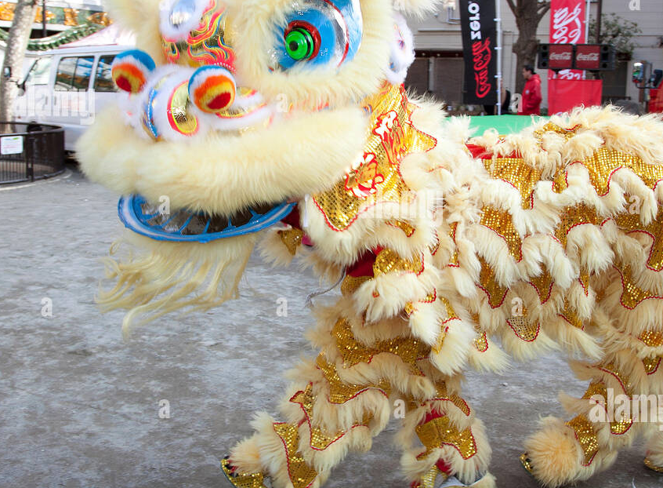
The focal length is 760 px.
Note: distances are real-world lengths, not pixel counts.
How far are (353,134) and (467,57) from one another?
494 inches

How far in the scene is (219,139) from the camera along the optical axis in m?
1.87

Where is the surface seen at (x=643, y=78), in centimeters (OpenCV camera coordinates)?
(602, -321, 1420)

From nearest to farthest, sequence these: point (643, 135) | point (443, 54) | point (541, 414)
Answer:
point (643, 135), point (541, 414), point (443, 54)

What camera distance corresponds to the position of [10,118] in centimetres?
1170

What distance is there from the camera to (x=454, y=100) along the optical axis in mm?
23393

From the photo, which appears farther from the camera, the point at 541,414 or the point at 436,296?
the point at 541,414

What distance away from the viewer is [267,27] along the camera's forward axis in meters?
1.86

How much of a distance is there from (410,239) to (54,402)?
2106 millimetres

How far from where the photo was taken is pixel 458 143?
2.40 metres

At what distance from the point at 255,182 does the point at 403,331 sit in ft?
2.16

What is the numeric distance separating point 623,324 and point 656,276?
0.20 m

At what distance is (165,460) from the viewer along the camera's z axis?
2882 millimetres

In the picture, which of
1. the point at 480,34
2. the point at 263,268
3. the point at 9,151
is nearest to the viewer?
the point at 263,268

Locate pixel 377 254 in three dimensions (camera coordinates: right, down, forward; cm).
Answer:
(13, 3, 206)

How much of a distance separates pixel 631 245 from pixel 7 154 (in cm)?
871

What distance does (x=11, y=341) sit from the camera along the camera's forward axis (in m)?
4.18

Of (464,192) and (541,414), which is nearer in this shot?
(464,192)

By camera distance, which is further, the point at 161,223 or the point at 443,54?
the point at 443,54

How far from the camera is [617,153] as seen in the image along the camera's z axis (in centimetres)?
229

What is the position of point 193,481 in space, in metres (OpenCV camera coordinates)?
(-0.48, 0.83, 2.72)

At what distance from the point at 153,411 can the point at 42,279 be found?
243cm

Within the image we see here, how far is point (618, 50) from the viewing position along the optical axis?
20516 millimetres
